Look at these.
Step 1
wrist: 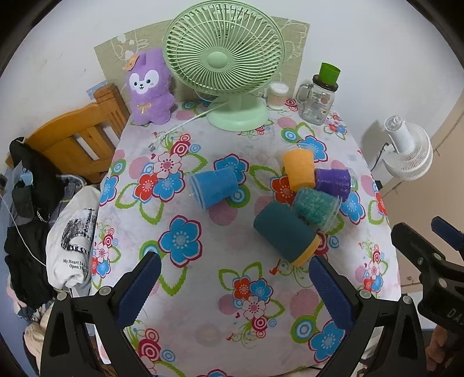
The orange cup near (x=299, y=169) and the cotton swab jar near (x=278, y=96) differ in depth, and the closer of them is the orange cup.
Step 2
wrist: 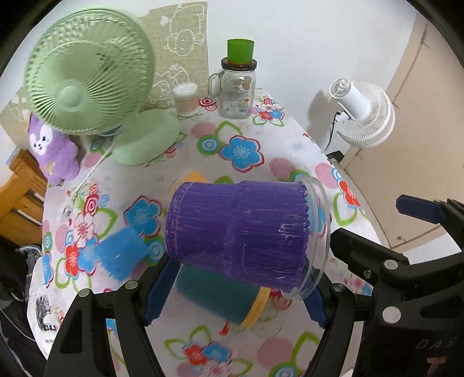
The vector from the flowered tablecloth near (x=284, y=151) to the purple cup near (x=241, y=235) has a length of 0.311 meters.
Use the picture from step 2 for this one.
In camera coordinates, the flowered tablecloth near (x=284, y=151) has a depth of 0.347 meters.
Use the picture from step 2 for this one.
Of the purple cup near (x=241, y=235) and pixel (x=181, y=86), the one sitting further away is pixel (x=181, y=86).
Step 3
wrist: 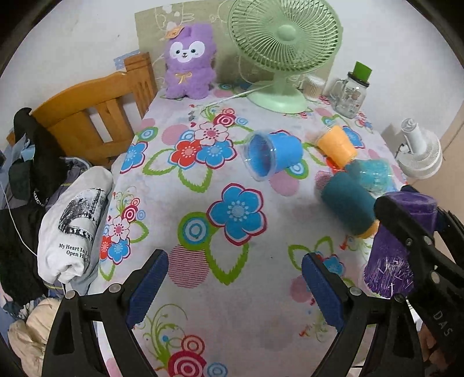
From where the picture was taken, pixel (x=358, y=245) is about 0.236 meters away.
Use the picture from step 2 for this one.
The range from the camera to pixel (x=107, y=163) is 0.326 meters.
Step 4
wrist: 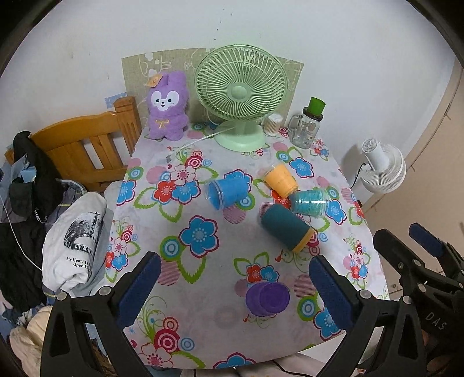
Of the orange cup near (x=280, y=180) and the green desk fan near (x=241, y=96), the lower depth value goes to the green desk fan.
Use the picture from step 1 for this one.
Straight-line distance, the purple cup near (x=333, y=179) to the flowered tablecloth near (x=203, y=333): 0.368 meters.
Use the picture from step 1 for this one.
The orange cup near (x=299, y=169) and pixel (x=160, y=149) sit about 0.329 meters from each other.
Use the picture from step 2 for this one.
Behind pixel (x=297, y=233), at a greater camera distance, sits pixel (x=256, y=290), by 0.114 meters.
